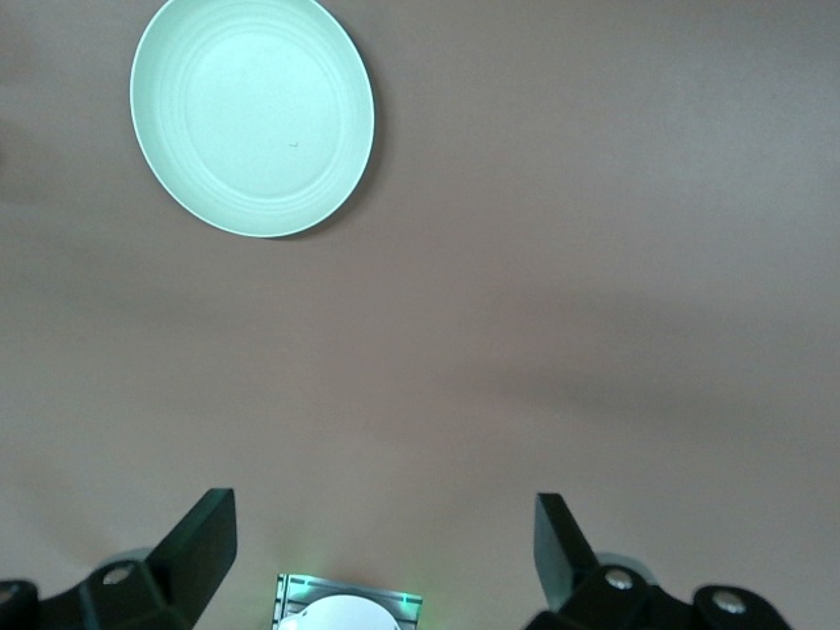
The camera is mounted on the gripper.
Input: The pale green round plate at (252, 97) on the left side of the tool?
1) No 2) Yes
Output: 2
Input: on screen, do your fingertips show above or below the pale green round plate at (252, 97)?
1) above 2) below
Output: 2
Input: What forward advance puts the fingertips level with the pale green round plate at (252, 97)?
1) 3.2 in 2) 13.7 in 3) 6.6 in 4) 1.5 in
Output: 2
